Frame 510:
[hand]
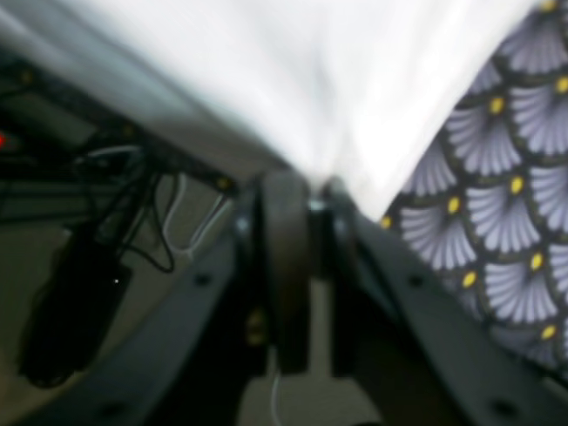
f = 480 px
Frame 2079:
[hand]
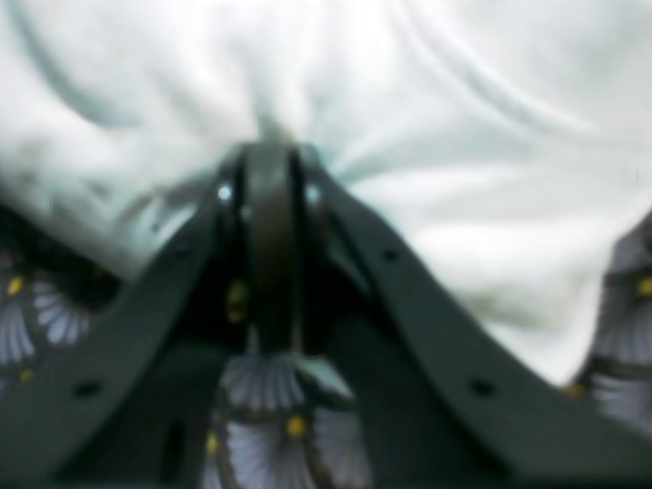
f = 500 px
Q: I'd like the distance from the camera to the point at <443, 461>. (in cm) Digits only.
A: 6.4
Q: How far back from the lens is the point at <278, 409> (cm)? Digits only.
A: 14.9
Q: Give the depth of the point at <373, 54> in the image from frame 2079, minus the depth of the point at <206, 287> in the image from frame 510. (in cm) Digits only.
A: 5.4
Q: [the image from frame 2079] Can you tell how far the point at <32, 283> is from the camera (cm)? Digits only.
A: 14.8
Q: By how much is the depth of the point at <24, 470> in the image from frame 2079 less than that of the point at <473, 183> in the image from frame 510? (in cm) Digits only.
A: 13.0
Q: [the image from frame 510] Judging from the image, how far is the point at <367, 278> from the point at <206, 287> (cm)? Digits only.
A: 2.9
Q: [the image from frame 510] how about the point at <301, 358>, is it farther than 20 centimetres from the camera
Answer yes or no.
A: No
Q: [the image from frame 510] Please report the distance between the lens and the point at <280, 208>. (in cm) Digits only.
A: 9.9
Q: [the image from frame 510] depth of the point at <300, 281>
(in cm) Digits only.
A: 9.3
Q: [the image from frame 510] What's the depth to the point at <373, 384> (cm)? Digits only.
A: 8.7
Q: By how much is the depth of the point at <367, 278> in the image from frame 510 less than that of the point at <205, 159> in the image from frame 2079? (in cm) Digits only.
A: 4.5
